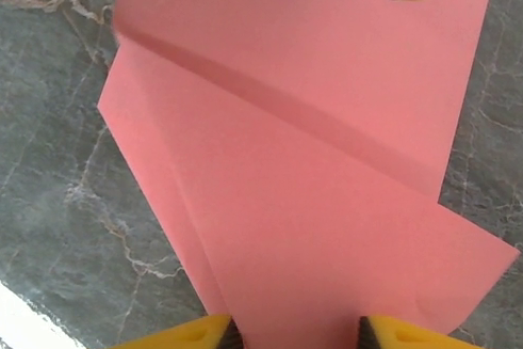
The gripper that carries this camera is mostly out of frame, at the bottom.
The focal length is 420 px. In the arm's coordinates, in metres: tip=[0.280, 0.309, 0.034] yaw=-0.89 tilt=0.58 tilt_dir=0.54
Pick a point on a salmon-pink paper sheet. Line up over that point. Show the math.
Salmon-pink paper sheet: at (280, 104)
Going straight down, the gripper lands at: (297, 319)
Gap right in the image ≈ -0.004 m
Gap up in the image ≈ 0.056 m
Image right, in the arm's axes = (cos(yaw), sin(yaw)) = (cos(-0.89), sin(-0.89)) = (0.629, -0.777)
Image up, in the arm's axes = (-sin(yaw), cos(yaw)) = (0.777, 0.629)
Move = gap right × image right + gap up × image up = -0.004 × (0.629, -0.777) + 0.056 × (0.777, 0.629) = (0.041, 0.038) m
New position = tip + move = (0.280, 0.309) + (0.041, 0.038) = (0.321, 0.347) m
Distance to move = √(0.041² + 0.038²) = 0.056 m
Lined up to begin with (within 0.02 m)? 0.056 ≥ 0.02, so no
